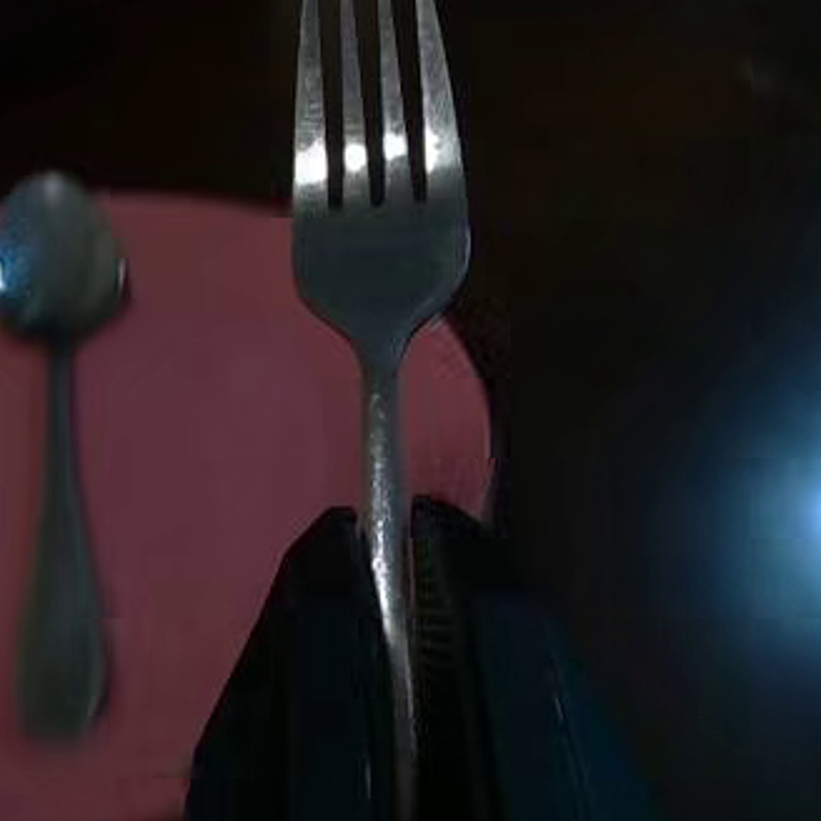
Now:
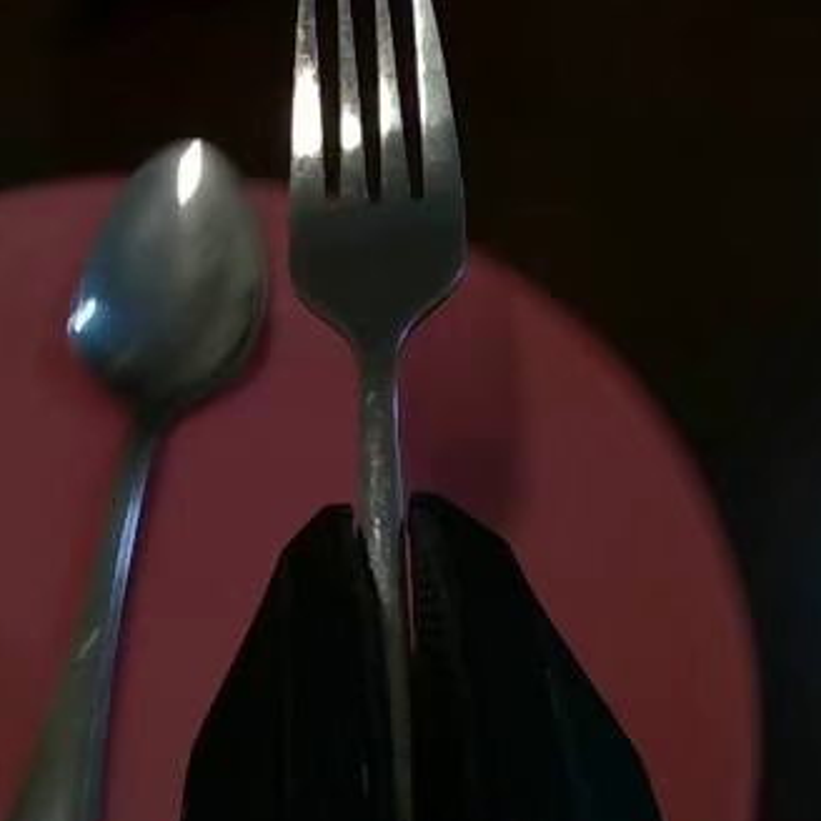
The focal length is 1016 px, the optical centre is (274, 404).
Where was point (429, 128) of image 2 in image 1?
moved
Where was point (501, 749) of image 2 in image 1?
on the gripper
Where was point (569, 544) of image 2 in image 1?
hidden
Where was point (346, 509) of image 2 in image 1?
on the gripper
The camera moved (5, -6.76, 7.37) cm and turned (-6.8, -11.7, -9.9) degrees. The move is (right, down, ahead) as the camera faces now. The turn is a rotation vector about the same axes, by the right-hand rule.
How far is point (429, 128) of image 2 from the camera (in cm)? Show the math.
In image 1: it moved, so can't triangulate
Estimated depth ≈ 13.3 cm
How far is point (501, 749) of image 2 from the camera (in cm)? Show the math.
In image 1: it moves with the camera, so can't triangulate
Estimated depth ≈ 6.9 cm
